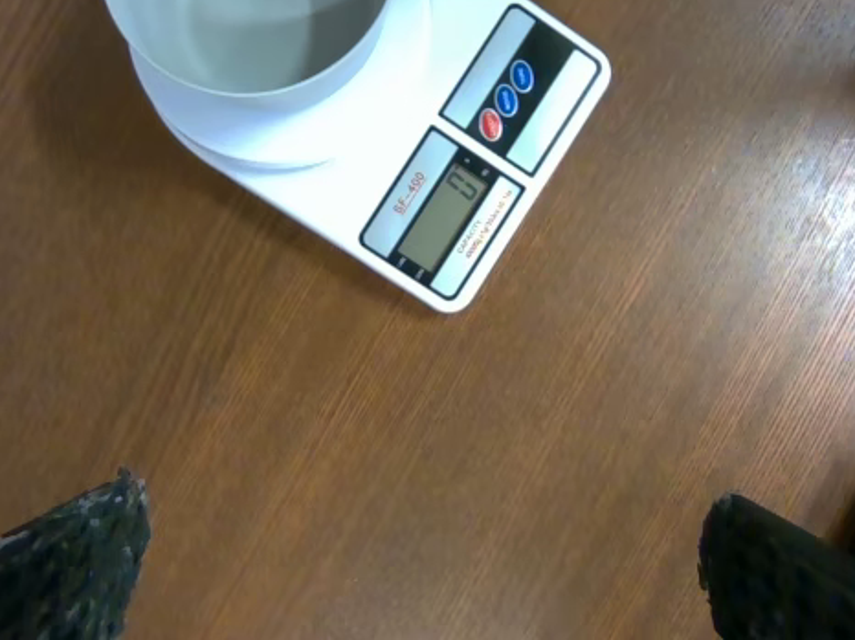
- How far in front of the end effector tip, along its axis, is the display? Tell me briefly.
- Approximately 8.5 inches.
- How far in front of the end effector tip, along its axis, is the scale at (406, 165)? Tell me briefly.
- About 8.7 inches.
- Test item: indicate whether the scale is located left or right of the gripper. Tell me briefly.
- Hmm, left.
